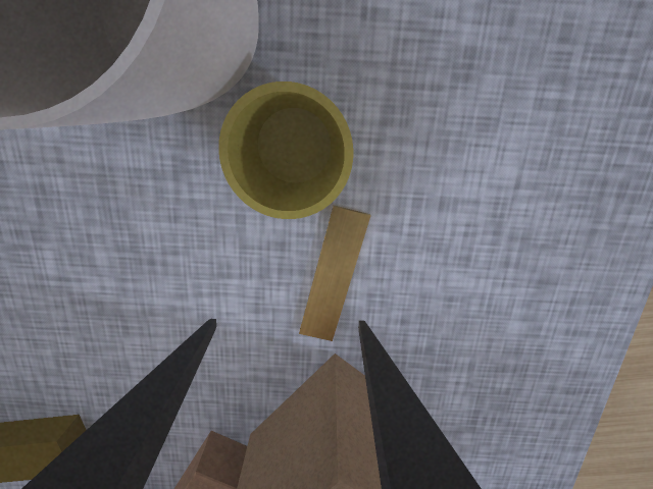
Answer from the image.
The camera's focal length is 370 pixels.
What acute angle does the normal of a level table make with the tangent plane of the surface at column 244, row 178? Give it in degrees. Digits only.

3

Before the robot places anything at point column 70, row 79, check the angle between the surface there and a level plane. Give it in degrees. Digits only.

86

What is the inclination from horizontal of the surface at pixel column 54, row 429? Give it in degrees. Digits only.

90

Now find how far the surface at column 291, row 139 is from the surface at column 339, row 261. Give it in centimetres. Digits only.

6.9

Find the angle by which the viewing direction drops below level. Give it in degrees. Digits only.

70

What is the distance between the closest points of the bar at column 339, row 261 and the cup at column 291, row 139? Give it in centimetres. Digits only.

1.5

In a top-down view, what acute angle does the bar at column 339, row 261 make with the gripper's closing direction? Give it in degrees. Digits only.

77

